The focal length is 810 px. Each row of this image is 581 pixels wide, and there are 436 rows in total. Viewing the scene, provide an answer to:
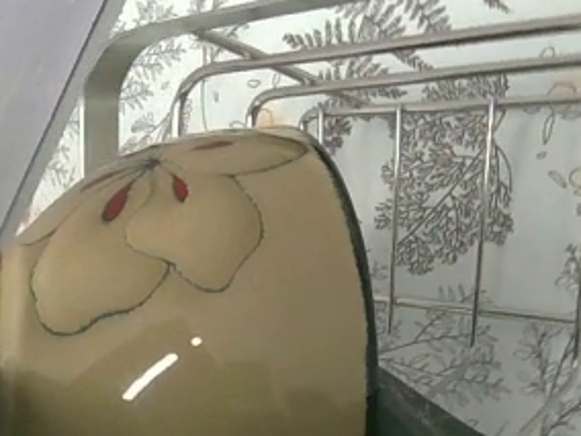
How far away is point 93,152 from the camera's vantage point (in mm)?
238

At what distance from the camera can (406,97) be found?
11.76 inches

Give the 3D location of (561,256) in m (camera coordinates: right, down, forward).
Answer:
(0.085, 0.013, 0.266)

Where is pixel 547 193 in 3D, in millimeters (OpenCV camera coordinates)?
(80, -7, 269)

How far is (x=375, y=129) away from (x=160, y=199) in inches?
6.66

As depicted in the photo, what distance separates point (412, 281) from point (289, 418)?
0.586 feet

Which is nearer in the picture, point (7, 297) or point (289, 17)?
point (7, 297)

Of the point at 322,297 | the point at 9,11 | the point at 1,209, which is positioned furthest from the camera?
the point at 1,209

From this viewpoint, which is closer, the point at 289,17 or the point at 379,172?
the point at 379,172

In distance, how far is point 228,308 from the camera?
0.432ft

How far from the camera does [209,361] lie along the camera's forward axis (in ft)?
0.42

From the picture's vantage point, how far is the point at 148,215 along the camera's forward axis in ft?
0.48

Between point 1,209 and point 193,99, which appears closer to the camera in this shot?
point 193,99

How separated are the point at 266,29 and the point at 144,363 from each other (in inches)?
9.12

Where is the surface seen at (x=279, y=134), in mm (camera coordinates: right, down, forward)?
(-3, -17, 169)

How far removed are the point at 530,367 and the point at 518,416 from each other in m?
0.02

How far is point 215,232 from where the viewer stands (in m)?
0.14

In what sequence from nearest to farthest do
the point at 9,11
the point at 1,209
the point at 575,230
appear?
the point at 575,230, the point at 9,11, the point at 1,209

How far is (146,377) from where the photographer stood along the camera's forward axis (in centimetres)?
12.9

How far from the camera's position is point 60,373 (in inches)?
5.25

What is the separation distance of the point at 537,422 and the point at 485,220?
68 millimetres

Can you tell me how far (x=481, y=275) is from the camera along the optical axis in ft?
0.93

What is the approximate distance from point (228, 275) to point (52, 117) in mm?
357
